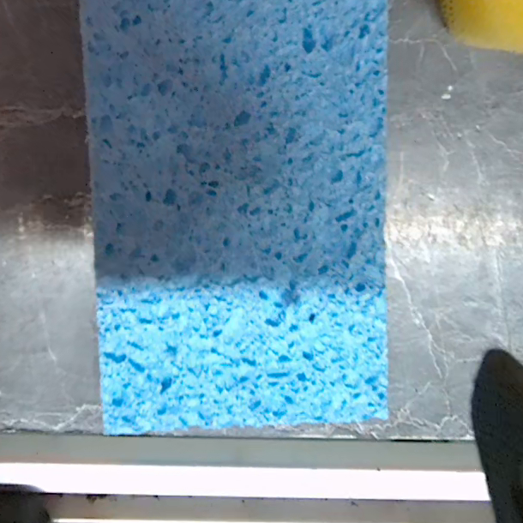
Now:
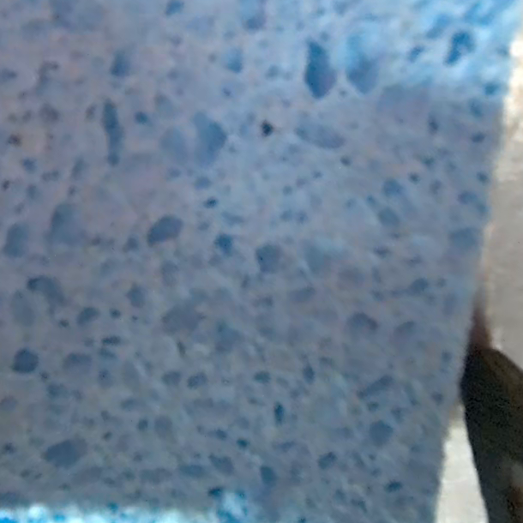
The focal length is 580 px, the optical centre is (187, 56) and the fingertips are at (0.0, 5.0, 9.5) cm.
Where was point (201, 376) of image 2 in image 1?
[257, 208]
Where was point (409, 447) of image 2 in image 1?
[365, 259]
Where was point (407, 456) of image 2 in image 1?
[364, 265]
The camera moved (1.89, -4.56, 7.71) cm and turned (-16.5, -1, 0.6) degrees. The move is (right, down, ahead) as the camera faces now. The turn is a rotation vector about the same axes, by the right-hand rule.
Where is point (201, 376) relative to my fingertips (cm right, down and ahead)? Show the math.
In image 1: (257, 208)
Lens distortion: small
With the camera's turn undone = (257, 208) rotated by (16.5, 1, -0.6) degrees = (266, 37)
Disparity in y = 37 - 376 = -339 px
Pixels from centre = 37 - 56 = -19 px
Depth = (focal length · move down - pixels from centre · move ahead) / disparity = (580 · (-4.56) - (-19) · 7.71) / (-339) = (-2644.8 - (-146.49)) / (-339) = -2498.31 / (-339) = 7.4 cm
Right of the camera ≈ 0.2 cm
Down from the camera ≈ 3.8 cm
From the fingertips = (right, down, depth) - fingertips = (0.2, 3.8, 7.4) - (0.0, 5.0, 9.5) = (0.2, -1.2, -2.1) cm
Is that point where the fingertips would close? no
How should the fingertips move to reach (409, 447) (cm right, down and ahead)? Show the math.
In image 1: (365, 259)
Lens distortion: small
With the camera's turn undone = (365, 259) rotated by (16.5, 1, -0.6) degrees = (367, 83)
Disparity in y = 83 - 447 = -364 px
Pixels from centre = 83 - 56 = 27 px
Depth = (focal length · move down - pixels from centre · move ahead) / disparity = (580 · (-4.56) - 27 · 7.71) / (-364) = (-2644.8 - 208.17) / (-364) = -2852.97 / (-364) = 7.8 cm
Right of the camera ≈ 3.0 cm
Down from the camera ≈ 5.0 cm
From the fingertips = (right, down, depth) - fingertips = (3.0, 5.0, 7.8) - (0.0, 5.0, 9.5) = (3.0, 0.0, -1.7) cm
Is that point where the fingertips would close? maybe
